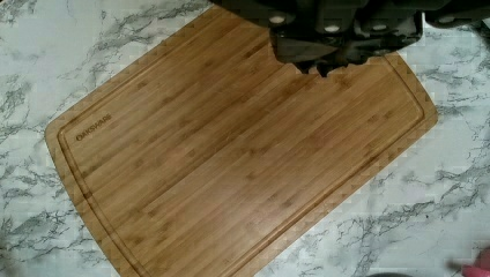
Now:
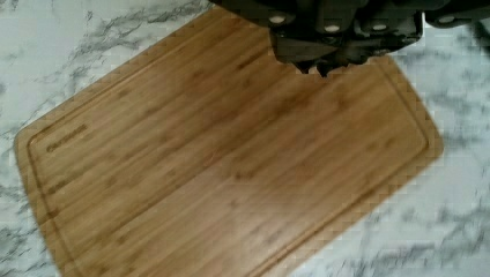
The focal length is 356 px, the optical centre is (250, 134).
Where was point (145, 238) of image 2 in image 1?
[172, 212]
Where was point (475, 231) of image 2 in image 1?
[470, 187]
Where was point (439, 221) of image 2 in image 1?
[437, 181]
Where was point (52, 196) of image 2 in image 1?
[85, 180]
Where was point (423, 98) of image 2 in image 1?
[418, 75]
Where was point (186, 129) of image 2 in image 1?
[203, 113]
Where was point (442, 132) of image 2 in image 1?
[436, 102]
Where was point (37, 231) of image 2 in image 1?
[74, 212]
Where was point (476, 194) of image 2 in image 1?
[470, 156]
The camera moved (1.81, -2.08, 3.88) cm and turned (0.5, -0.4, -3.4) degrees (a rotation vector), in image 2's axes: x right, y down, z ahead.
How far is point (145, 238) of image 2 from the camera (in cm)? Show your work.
Match in image 1: (172, 212)
Lens distortion: small
Corrected for the turn = (172, 212) rotated by (-0.5, 0.4, 3.4) degrees = (170, 210)
Shift in y = 210 - 238 = -28 px
Pixels from centre = 210 - 134 = 76 px
Depth = (focal length * move down - pixels from centre * move ahead) / shift = (356 * (-2.08) - 76 * 3.88) / (-28) = (-740.48 - 294.88) / (-28) = -1035.36 / (-28) = 37.0 cm
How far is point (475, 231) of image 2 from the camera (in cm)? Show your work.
Match in image 1: (470, 187)
Lens distortion: small
Corrected for the turn = (470, 187) rotated by (-0.5, 0.4, 3.4) degrees = (470, 204)
Shift in y = 204 - 231 = -27 px
Pixels from centre = 204 - 134 = 70 px
Depth = (focal length * move down - pixels from centre * move ahead) / shift = (356 * (-2.08) - 70 * 3.88) / (-27) = (-740.48 - 271.6) / (-27) = -1012.08 / (-27) = 37.5 cm
